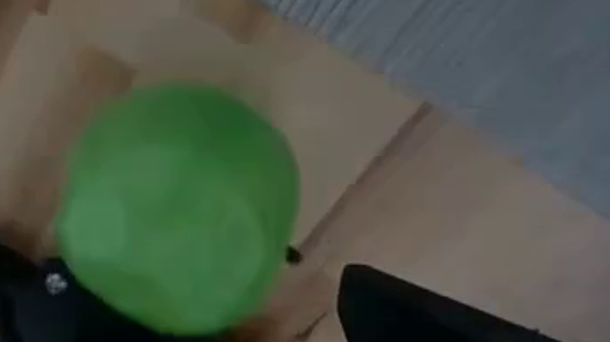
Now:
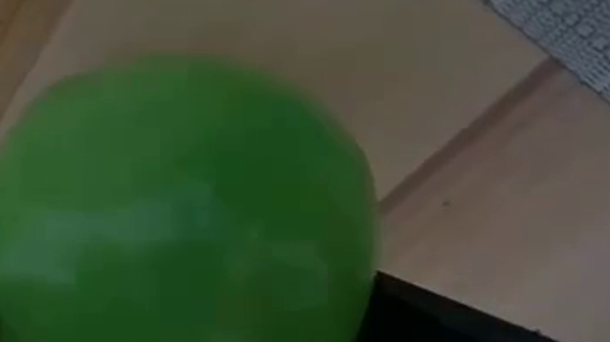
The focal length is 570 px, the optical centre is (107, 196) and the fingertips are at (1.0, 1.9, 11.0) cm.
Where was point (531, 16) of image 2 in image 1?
[407, 78]
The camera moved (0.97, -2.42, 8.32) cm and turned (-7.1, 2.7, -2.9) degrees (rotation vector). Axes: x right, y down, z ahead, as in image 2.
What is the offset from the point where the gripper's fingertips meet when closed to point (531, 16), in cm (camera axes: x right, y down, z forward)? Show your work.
In image 1: (407, 78)
Lens distortion: small
Without the rotation = (407, 78) rotated by (7.1, -2.7, 2.9) degrees = (390, 21)
Disparity in x = 390 - 531 = -141 px
Pixels from centre = 390 - 107 = 283 px
Depth = (focal length * move right - pixels from centre * move ahead) / disparity = (570 * 0.97 - 283 * 8.32) / (-141) = (552.9 - 2354.56) / (-141) = -1801.66 / (-141) = 12.8 cm
Right of the camera ~ 9.7 cm
Down from the camera ~ -4.1 cm
From the fingertips = (right, down, depth) - fingertips = (9.7, -4.1, 12.8) - (1.0, 1.9, 11.0) = (8.7, -6.0, 1.8) cm
If I closed now, would that point be between the fingertips? no
